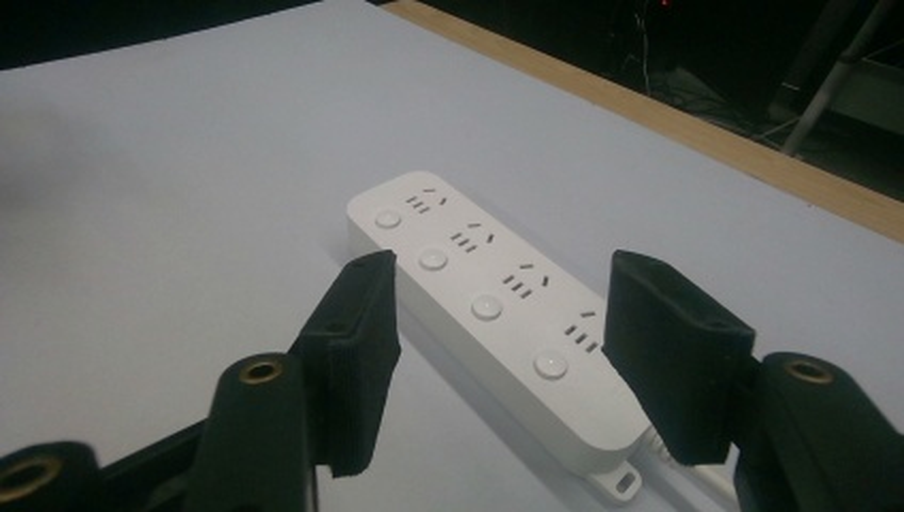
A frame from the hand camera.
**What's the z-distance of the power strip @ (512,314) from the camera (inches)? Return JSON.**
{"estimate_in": 8.8}

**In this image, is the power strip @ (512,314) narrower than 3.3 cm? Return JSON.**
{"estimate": false}

